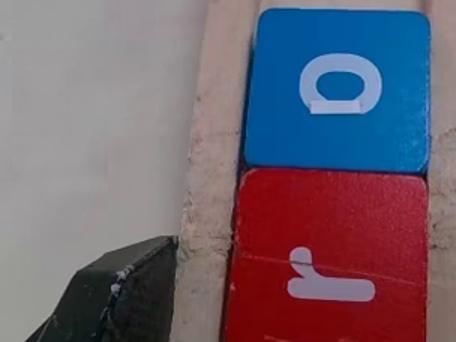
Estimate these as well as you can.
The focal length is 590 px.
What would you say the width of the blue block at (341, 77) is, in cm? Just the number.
3
